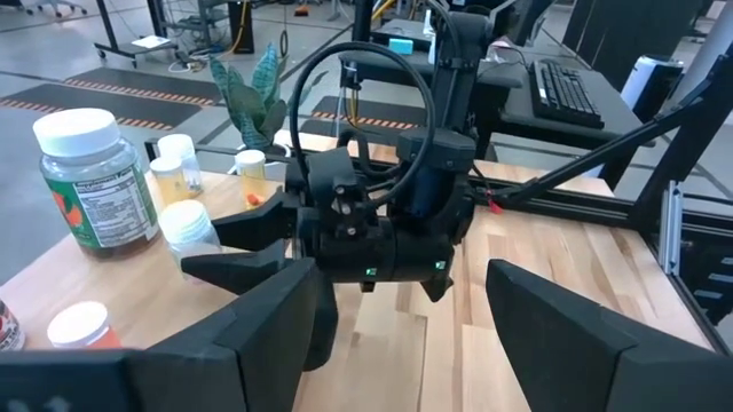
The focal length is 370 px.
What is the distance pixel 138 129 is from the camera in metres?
2.59

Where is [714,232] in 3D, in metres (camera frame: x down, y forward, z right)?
(0.040, 0.628, 0.589)

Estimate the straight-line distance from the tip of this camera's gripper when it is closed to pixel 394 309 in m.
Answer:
0.38

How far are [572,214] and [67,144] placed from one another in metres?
0.71

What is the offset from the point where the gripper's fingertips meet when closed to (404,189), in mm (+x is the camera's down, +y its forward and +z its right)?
(-35, 185, 18)

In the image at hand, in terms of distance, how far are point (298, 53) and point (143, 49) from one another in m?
1.52

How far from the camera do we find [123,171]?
284mm

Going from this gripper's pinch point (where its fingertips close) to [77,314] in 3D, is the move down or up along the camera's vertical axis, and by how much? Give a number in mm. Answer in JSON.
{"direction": "down", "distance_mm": 37}

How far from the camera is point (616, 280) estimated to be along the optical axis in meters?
0.55

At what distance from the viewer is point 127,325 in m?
0.26

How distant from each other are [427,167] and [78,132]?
25.1cm

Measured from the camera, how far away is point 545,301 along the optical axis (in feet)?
0.25

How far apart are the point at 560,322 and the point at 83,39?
214.75 inches

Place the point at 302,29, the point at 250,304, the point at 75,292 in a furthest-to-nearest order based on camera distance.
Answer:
the point at 302,29
the point at 75,292
the point at 250,304

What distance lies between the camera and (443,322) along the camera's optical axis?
466 mm

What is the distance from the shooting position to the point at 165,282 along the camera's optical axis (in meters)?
0.30

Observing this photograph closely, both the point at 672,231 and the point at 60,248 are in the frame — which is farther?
the point at 672,231

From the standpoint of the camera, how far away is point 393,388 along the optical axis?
391 mm

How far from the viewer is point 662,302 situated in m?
0.52

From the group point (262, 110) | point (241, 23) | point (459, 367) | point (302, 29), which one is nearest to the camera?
point (459, 367)

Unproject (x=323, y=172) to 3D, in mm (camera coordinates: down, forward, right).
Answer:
(-25, 252, -31)

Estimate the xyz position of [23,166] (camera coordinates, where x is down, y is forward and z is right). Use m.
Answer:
(-0.248, 2.116, -1.995)

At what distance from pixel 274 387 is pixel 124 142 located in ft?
0.96

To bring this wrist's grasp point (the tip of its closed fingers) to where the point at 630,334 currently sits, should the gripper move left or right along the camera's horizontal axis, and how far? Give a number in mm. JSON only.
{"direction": "right", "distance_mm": 34}

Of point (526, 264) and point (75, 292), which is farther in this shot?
point (526, 264)

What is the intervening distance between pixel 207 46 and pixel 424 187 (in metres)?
4.37

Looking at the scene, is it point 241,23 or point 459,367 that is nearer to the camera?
point 459,367
